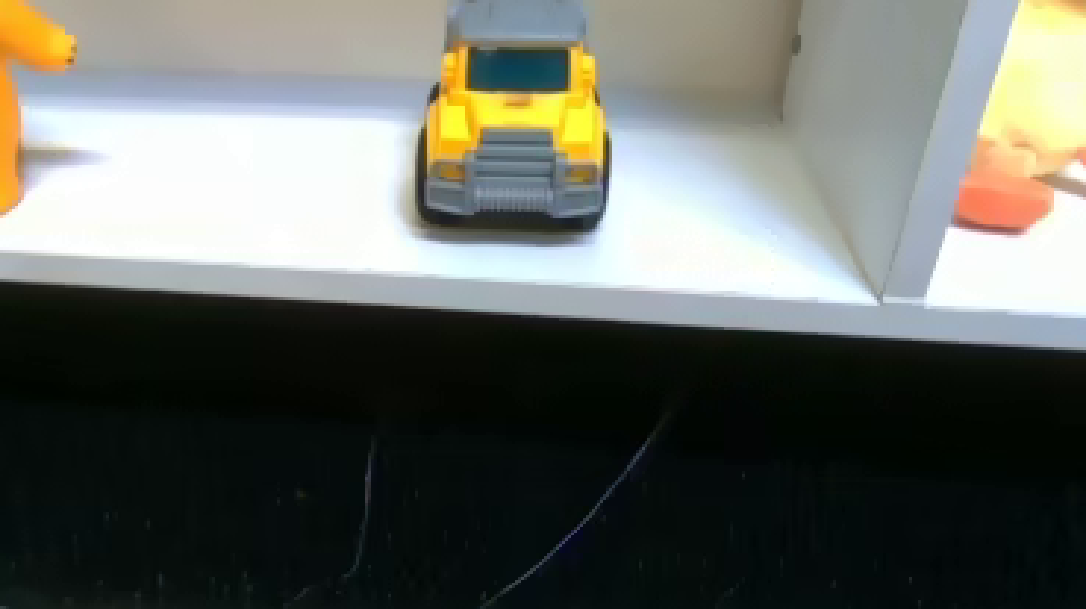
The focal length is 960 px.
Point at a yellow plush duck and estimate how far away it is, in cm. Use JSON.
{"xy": [1046, 125], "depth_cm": 32.6}
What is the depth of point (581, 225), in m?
0.32
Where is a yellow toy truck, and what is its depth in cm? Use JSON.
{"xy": [516, 142], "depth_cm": 29.0}
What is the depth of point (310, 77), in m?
0.47
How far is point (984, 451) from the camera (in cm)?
36.7
